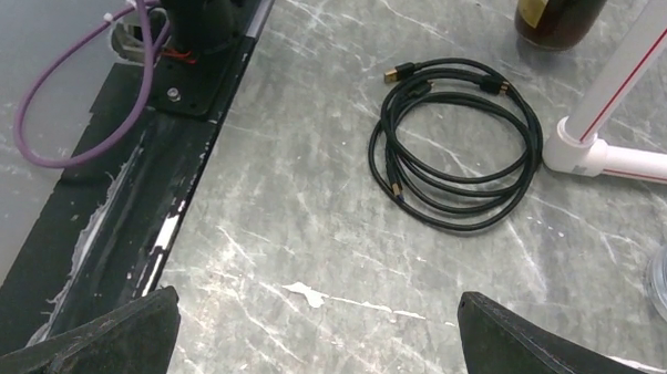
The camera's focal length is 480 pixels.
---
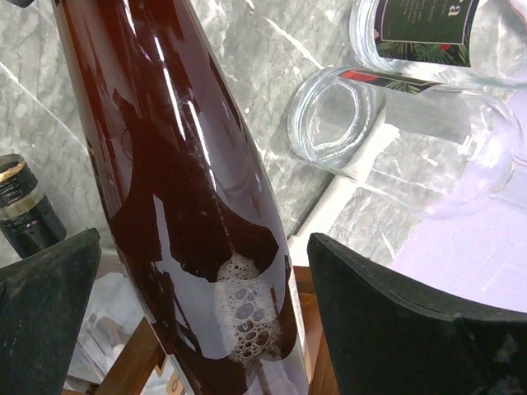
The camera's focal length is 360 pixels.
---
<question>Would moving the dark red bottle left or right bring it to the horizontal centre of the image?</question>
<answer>Right.</answer>
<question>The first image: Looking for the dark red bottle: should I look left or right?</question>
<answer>Right.</answer>
